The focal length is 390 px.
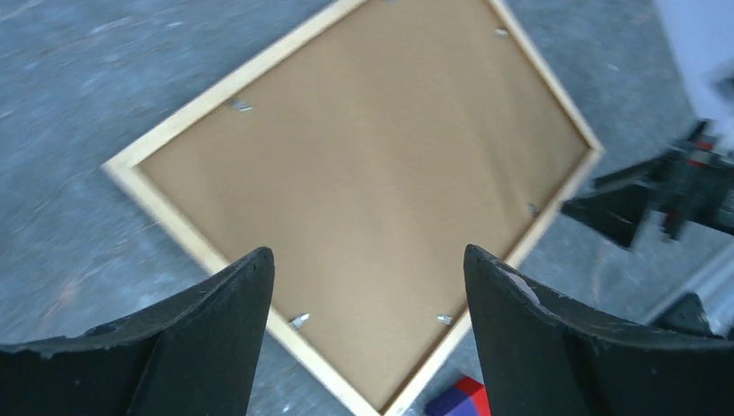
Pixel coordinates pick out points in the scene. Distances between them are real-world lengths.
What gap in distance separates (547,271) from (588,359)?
0.444 meters

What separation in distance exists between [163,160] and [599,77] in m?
0.553

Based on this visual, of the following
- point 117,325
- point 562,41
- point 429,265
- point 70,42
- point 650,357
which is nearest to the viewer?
point 650,357

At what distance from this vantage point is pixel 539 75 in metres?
0.485

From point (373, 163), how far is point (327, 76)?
0.320ft

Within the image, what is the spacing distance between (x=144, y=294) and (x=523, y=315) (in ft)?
1.031

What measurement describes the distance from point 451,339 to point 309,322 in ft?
0.487

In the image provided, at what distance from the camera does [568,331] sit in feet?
0.233

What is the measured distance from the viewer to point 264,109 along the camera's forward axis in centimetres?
35.8

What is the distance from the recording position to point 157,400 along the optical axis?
0.224ft

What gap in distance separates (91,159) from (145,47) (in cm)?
10.5

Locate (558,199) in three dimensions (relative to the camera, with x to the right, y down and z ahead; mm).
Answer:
(233, -10, 464)

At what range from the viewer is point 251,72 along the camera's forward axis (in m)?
0.345

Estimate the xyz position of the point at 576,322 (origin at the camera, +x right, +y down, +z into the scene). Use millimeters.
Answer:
(42, 23, 76)

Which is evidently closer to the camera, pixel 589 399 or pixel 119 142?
pixel 589 399

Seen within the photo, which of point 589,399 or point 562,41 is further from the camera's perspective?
point 562,41

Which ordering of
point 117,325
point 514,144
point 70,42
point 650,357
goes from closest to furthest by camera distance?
point 650,357 < point 117,325 < point 70,42 < point 514,144

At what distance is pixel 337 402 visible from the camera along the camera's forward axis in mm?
361

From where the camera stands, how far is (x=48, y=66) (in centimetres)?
30.2

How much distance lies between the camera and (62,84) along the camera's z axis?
0.997 ft

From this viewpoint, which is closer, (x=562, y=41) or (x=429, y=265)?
(x=429, y=265)

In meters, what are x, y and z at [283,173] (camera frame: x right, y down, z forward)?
(-0.078, -0.032, 0.360)

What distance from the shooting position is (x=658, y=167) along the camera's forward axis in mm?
316
